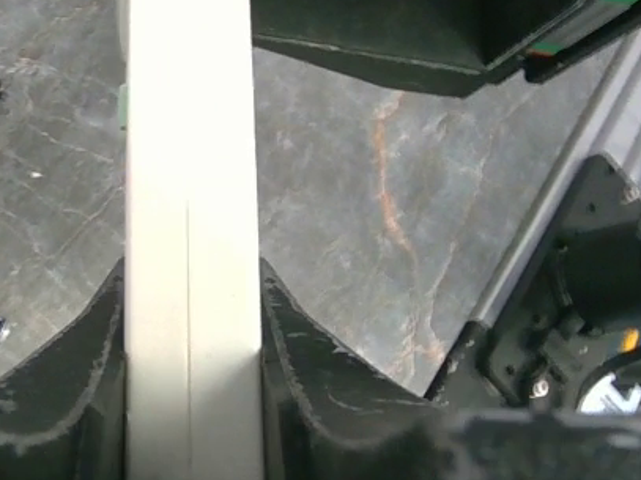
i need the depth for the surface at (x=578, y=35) Roughly 143 mm
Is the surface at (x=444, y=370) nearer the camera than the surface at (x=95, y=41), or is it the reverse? The surface at (x=95, y=41)
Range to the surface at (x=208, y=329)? Roughly 95 mm
